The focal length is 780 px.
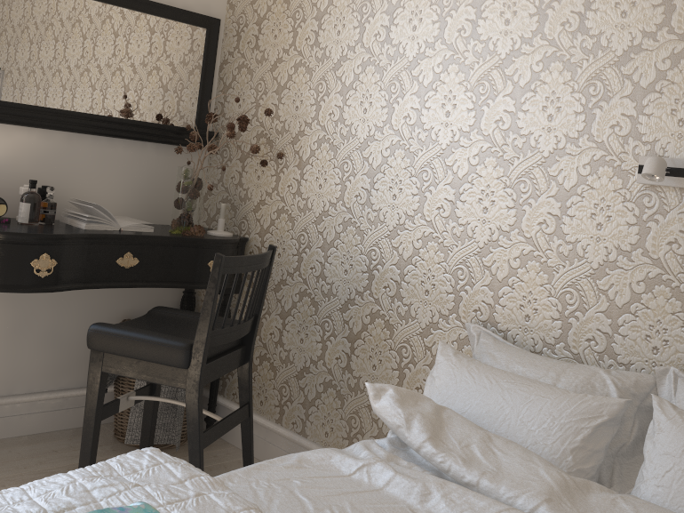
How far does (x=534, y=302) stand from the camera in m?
2.27

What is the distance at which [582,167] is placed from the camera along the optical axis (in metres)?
2.16

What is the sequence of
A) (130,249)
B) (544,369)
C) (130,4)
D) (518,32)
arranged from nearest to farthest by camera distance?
1. (544,369)
2. (518,32)
3. (130,249)
4. (130,4)

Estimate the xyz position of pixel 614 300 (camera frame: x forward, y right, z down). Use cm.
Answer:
(211, 72, 11)

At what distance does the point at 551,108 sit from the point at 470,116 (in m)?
0.28

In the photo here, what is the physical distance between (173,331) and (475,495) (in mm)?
1225

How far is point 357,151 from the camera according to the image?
9.10ft

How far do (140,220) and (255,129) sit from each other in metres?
0.61

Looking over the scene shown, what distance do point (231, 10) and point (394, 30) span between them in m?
0.99

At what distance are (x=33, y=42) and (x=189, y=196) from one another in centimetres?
82

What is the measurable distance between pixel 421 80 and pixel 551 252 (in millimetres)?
734

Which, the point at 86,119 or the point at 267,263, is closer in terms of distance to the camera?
the point at 267,263

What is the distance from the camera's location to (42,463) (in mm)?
2821

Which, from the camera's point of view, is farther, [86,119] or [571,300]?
[86,119]

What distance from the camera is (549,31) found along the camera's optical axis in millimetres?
2228

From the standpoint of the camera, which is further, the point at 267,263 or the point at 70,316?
the point at 70,316

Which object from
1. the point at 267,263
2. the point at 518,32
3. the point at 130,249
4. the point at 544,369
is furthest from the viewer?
the point at 130,249

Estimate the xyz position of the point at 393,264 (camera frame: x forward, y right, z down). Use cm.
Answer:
(265, 17, 2)

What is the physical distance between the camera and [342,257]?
111 inches

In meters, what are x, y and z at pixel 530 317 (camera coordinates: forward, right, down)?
(2.28, 0.54, 0.17)

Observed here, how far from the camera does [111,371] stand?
240 centimetres

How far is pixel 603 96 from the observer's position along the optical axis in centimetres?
211

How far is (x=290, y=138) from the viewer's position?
3.03m
